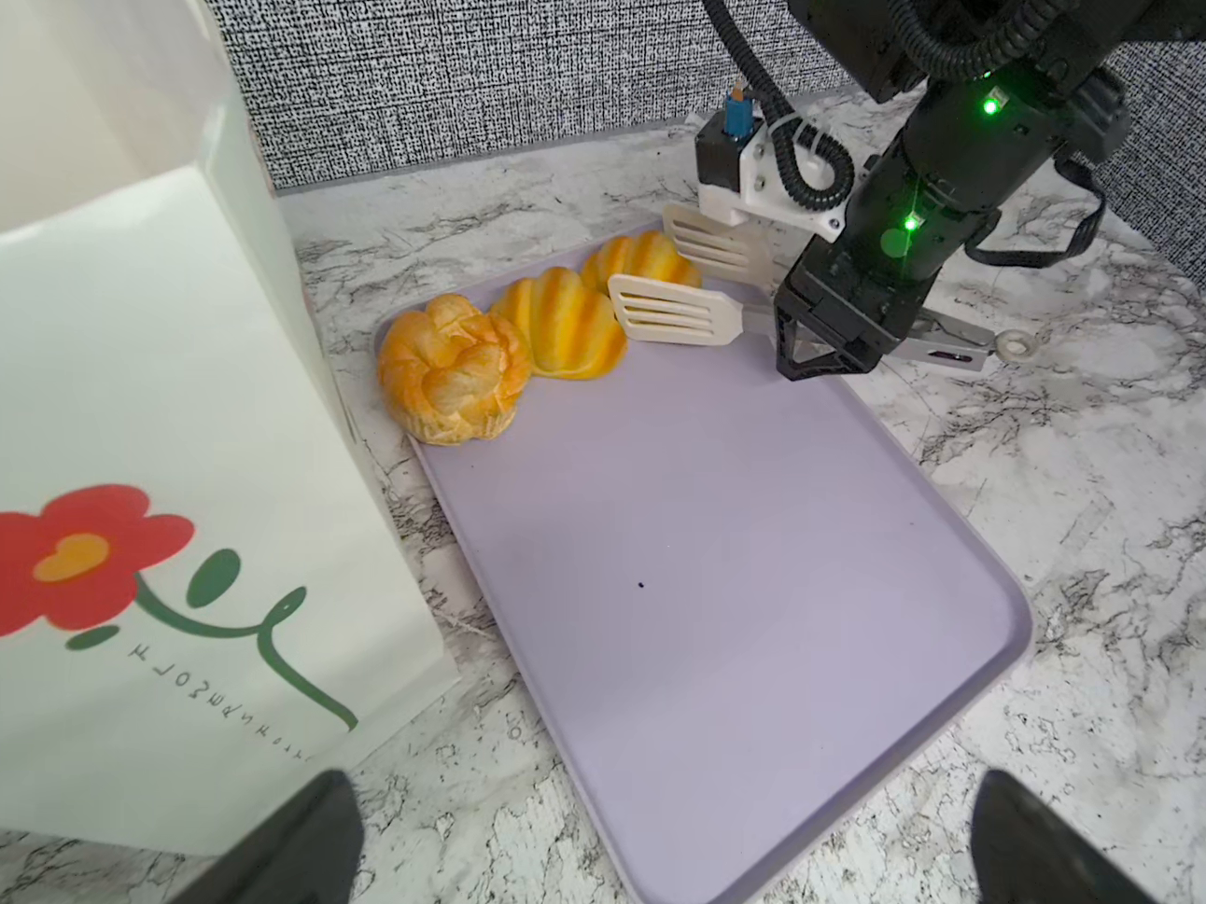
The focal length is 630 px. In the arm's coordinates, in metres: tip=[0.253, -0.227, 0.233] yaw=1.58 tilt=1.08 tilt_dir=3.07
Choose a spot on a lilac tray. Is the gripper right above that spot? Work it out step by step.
Lilac tray: pixel (759, 611)
Going straight down, the gripper lands at: (585, 869)
Offset right in the picture ≈ 0.090 m
Offset up in the picture ≈ 0.112 m
Picture right, in the arm's axes = (cos(yaw), sin(yaw)) = (cos(1.58), sin(1.58)) = (-0.009, 1.000)
Picture up, in the arm's axes = (-sin(yaw), cos(yaw)) = (-1.000, -0.009)
Move = offset right * picture right + offset up * picture up = 0.090 * (-0.009, 1.000) + 0.112 * (-1.000, -0.009) = (-0.113, 0.089) m
Goal = tip + move = (0.253, -0.227) + (-0.113, 0.089) = (0.140, -0.138) m
Length of the move = sqrt((-0.113)^2 + 0.089^2) = 0.144 m
Lined up (within 0.02 m)? 0.144 >= 0.02, so no
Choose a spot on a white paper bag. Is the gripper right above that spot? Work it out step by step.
White paper bag: pixel (87, 618)
Going straight down, the gripper lands at: (585, 869)
Offset right in the picture ≈ -0.115 m
Offset up in the picture ≈ 0.035 m
Picture right, in the arm's axes = (cos(yaw), sin(yaw)) = (cos(1.58), sin(1.58)) = (-0.009, 1.000)
Picture up, in the arm's axes = (-sin(yaw), cos(yaw)) = (-1.000, -0.009)
Move = offset right * picture right + offset up * picture up = -0.115 * (-0.009, 1.000) + 0.035 * (-1.000, -0.009) = (-0.034, -0.115) m
Goal = tip + move = (0.253, -0.227) + (-0.034, -0.115) = (0.219, -0.342) m
Length of the move = sqrt((-0.034)^2 + (-0.115)^2) = 0.120 m
Lined up (within 0.02 m)? 0.120 >= 0.02, so no
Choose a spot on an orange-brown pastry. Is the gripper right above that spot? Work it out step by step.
Orange-brown pastry: pixel (455, 367)
Going straight down, the gripper lands at: (585, 869)
Offset right in the picture ≈ -0.087 m
Offset up in the picture ≈ 0.222 m
Picture right, in the arm's axes = (cos(yaw), sin(yaw)) = (cos(1.58), sin(1.58)) = (-0.009, 1.000)
Picture up, in the arm's axes = (-sin(yaw), cos(yaw)) = (-1.000, -0.009)
Move = offset right * picture right + offset up * picture up = -0.087 * (-0.009, 1.000) + 0.222 * (-1.000, -0.009) = (-0.221, -0.089) m
Goal = tip + move = (0.253, -0.227) + (-0.221, -0.089) = (0.032, -0.316) m
Length of the move = sqrt((-0.221)^2 + (-0.089)^2) = 0.238 m
Lined up (within 0.02 m)? 0.238 >= 0.02, so no
